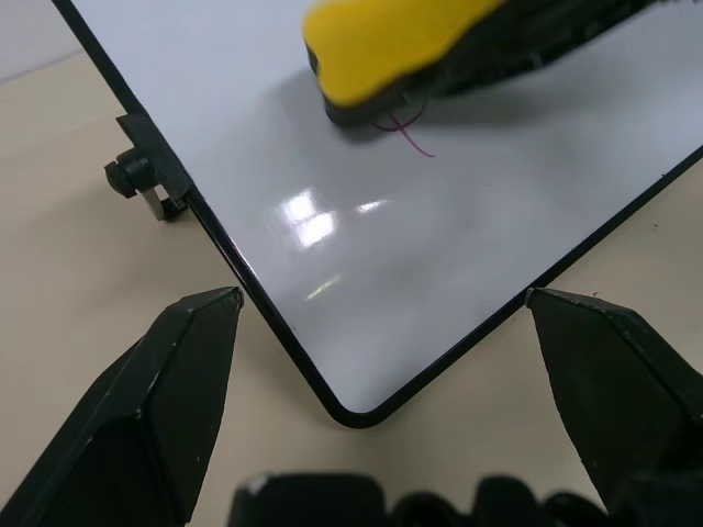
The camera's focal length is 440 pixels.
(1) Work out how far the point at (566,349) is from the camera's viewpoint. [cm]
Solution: I'd say 8.9 centimeters.
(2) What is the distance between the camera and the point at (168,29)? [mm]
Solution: That's 149 millimeters.
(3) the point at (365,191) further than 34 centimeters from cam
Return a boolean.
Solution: false
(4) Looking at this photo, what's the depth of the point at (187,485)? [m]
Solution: Close to 0.069 meters.
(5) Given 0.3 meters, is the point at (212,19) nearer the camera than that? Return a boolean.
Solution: true
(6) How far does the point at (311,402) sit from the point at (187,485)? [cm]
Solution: They're about 7.9 centimeters apart.
